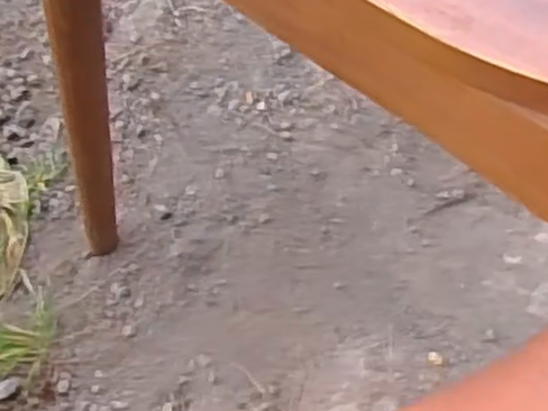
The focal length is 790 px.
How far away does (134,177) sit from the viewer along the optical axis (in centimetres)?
79.1

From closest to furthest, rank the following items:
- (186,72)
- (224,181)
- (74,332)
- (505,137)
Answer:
(505,137) < (74,332) < (224,181) < (186,72)

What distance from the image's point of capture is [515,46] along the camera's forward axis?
0.972ft

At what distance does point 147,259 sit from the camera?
74.4 centimetres

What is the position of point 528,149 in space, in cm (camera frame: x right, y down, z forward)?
(9.8, -2.2, 30.8)

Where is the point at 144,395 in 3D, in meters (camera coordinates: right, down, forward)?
(-0.109, 0.158, 0.689)

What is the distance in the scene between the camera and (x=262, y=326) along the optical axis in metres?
0.704

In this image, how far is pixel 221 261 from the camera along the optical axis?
73.8 centimetres

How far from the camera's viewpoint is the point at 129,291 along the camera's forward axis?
72.9 cm

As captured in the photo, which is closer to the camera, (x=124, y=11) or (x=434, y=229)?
(x=434, y=229)

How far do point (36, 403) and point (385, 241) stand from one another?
0.333 metres

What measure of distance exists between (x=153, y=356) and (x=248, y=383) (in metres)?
0.091

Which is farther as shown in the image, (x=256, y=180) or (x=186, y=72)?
(x=186, y=72)

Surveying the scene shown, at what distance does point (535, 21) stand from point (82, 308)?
1.717ft

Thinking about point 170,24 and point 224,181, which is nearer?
point 224,181

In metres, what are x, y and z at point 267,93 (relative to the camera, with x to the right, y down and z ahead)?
(-0.007, -0.118, 0.829)

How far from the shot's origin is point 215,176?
787mm

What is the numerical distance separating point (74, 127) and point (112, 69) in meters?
0.277

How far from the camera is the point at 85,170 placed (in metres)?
0.647

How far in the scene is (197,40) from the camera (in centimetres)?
87.6

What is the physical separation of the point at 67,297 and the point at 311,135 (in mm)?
279

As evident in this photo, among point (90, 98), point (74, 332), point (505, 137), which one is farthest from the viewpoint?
point (74, 332)

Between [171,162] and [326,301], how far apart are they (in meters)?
0.216
